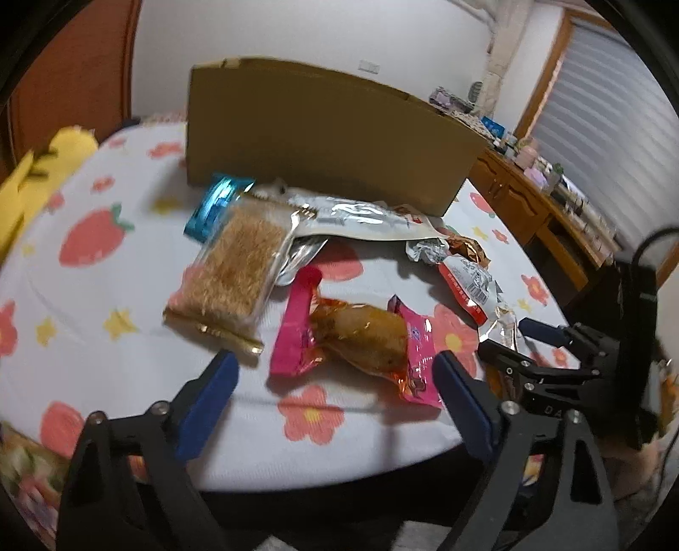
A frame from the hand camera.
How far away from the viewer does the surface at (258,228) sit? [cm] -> 15.0 cm
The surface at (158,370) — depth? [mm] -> 110 mm
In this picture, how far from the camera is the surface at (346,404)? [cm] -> 13.1 cm
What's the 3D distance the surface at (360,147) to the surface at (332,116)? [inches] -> 1.7 in
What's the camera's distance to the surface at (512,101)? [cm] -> 133.2 cm
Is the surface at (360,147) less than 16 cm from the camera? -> No
